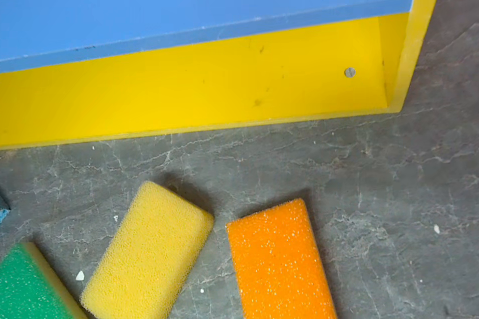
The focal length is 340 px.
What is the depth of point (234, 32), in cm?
19.2
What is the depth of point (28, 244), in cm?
32.8
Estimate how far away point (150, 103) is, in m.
0.343
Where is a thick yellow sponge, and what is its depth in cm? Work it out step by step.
Pixel: (134, 285)
Opposite edges: (110, 243), (182, 282)
Size in the image = sqrt((182 - 110)^2 + (282 - 243)^2) = 82 px
Actual size: about 7.3 cm
Depth = focal length * actual size / size in the image = 340 * 7.3 / 82 = 30.3 cm
